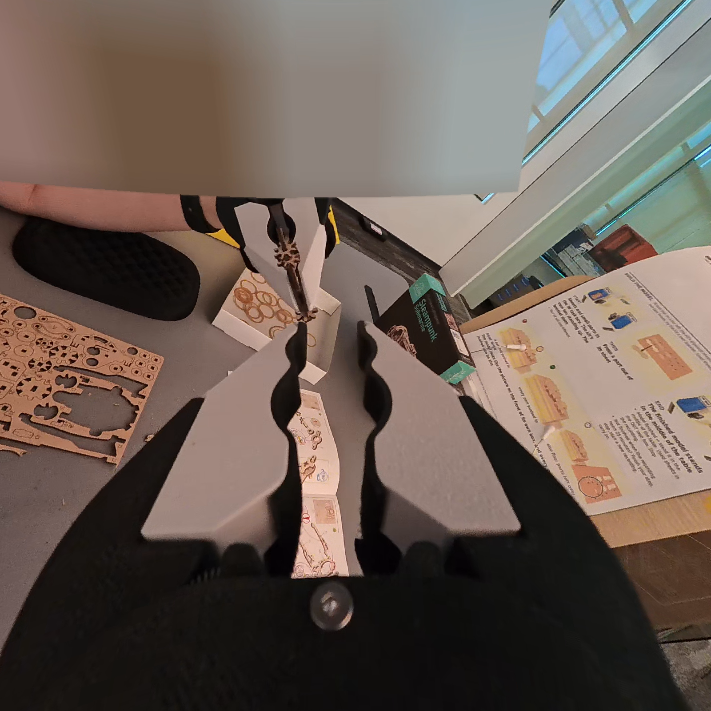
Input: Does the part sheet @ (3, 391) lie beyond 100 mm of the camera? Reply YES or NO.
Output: YES
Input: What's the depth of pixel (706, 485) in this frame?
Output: 364 mm
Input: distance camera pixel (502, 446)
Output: 82 mm
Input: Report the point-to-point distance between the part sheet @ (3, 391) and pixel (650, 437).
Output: 623 mm
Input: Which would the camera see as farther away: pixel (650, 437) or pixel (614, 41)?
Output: Pixel (614, 41)
